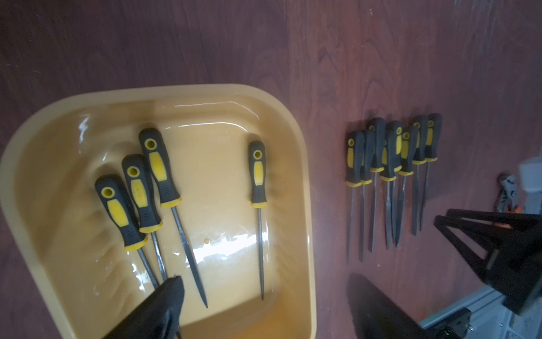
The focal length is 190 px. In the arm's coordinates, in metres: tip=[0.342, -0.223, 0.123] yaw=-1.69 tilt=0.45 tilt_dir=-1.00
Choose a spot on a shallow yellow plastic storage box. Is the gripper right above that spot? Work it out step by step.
Shallow yellow plastic storage box: at (76, 286)
Spot straight below the gripper: (231, 206)
Error right in the picture ≈ -0.105 m
Error up in the picture ≈ -0.019 m
Picture right, in the arm's axes = (cos(yaw), sin(yaw)) = (cos(-1.69), sin(-1.69)) = (-0.119, -0.993)
Picture up, in the arm's axes = (-sin(yaw), cos(yaw)) = (0.993, -0.119)
Move = error right * picture right + error up * picture up = -0.105 * (-0.119, -0.993) + (-0.019) * (0.993, -0.119) = (-0.006, 0.107) m
Goal = tip + move = (0.342, -0.223) + (-0.006, 0.107) = (0.336, -0.116) m
Distance to move = sqrt((-0.006)^2 + 0.107^2) = 0.107 m
Lined up (within 0.02 m)? 0.107 >= 0.02, so no
